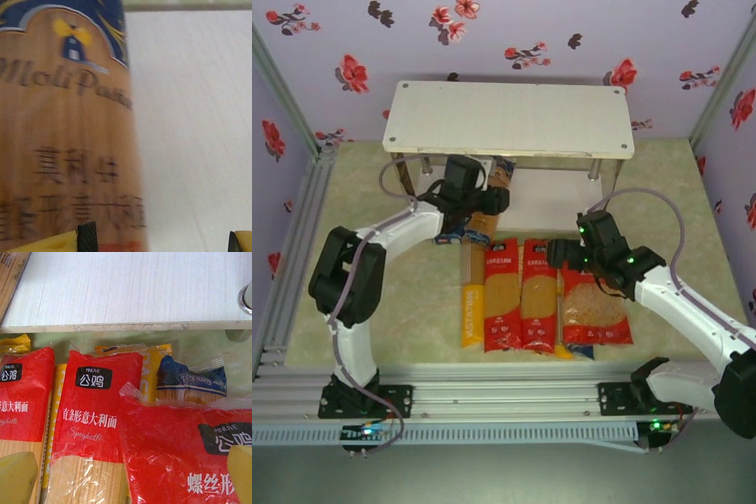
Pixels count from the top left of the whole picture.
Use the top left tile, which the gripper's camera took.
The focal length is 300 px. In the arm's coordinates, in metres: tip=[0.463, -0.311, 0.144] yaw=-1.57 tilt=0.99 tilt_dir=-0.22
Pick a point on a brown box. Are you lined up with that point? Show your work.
Brown box: pixel (56, 148)
Going straight down, the gripper lands at: (134, 238)
Gap right in the picture ≈ -0.037 m
Gap up in the picture ≈ 0.032 m
Picture right, in the arm's axes = (cos(yaw), sin(yaw)) = (cos(-1.57), sin(-1.57)) = (0.001, -1.000)
Picture up, in the arm's axes = (-sin(yaw), cos(yaw)) = (1.000, 0.001)
Move = gap right × picture right + gap up × picture up = -0.037 × (0.001, -1.000) + 0.032 × (1.000, 0.001) = (0.032, 0.037) m
New position = tip + move = (0.463, -0.311) + (0.032, 0.037) = (0.495, -0.274) m
Distance to move = √(0.032² + 0.037²) = 0.049 m
Lined up (within 0.02 m)? 0.049 ≥ 0.02, so no
